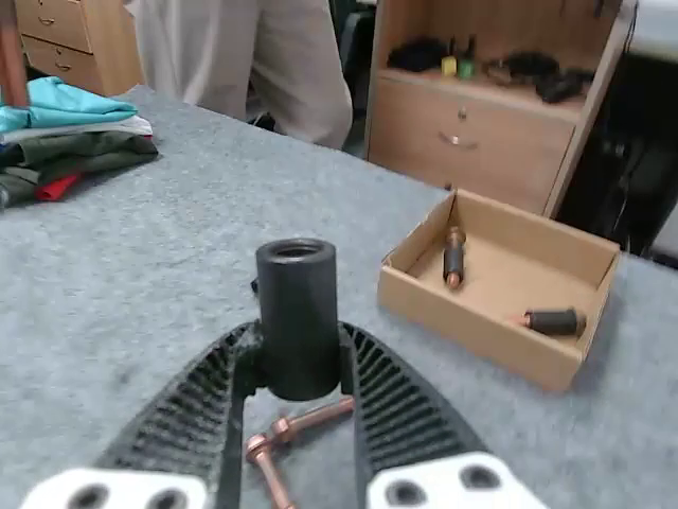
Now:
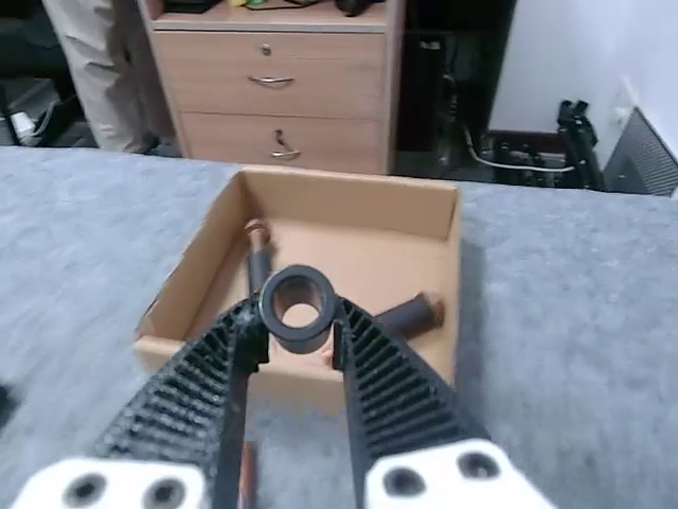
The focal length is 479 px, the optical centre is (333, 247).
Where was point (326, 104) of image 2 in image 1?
[500, 173]
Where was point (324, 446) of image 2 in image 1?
[478, 375]
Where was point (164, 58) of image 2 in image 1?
[376, 102]
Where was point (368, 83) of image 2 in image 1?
[545, 165]
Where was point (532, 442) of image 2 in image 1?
[629, 426]
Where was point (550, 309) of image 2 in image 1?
[670, 356]
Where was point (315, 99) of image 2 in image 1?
[491, 166]
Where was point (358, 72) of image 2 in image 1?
[539, 153]
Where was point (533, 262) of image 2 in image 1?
[666, 323]
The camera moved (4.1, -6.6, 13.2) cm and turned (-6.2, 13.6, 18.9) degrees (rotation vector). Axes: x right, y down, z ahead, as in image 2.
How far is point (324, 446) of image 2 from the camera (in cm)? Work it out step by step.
Match in image 1: (478, 375)
Lens distortion: small
Without the rotation = (478, 375) rotated by (6.2, -13.6, -18.9) degrees = (383, 285)
Parallax in y = 285 - 446 = -161 px
Pixels from centre = 285 - 247 = 38 px
Depth = (focal length * move down - pixels from centre * move ahead) / parallax = (479 * (-6.6) - 38 * 13.2) / (-161) = (-3161.4 - 501.6) / (-161) = -3663 / (-161) = 22.8 cm
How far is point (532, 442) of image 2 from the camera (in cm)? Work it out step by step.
Match in image 1: (629, 426)
Lens distortion: small
Without the rotation = (629, 426) rotated by (6.2, -13.6, -18.9) degrees = (514, 280)
Parallax in y = 280 - 442 = -162 px
Pixels from centre = 280 - 247 = 33 px
Depth = (focal length * move down - pixels from centre * move ahead) / parallax = (479 * (-6.6) - 33 * 13.2) / (-162) = (-3161.4 - 435.6) / (-162) = -3597 / (-162) = 22.2 cm
